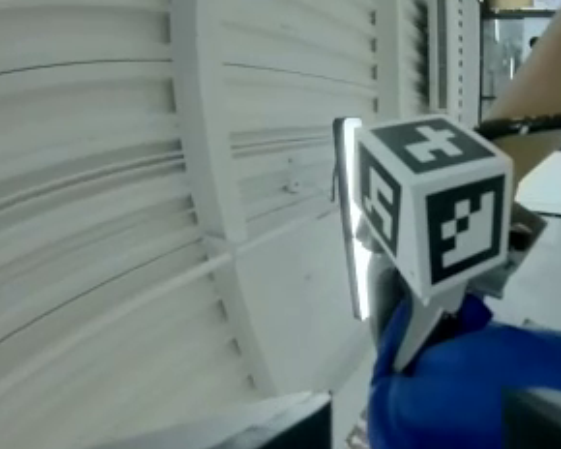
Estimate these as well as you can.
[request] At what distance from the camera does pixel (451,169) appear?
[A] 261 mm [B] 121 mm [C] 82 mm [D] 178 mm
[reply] [B]
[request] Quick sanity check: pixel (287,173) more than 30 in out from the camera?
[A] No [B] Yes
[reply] [B]
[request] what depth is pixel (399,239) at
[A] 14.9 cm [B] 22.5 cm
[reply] [A]
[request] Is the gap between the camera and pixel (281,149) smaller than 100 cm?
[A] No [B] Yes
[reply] [A]
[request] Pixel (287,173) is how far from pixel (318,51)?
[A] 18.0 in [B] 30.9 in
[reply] [B]
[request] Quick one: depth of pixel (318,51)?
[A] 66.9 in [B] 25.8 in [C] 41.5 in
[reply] [A]
